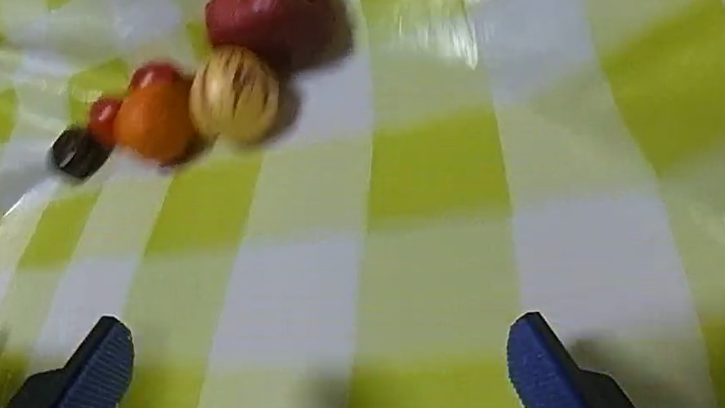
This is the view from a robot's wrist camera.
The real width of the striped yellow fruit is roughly 4.5 cm.
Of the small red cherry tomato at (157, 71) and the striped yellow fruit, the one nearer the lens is the striped yellow fruit.
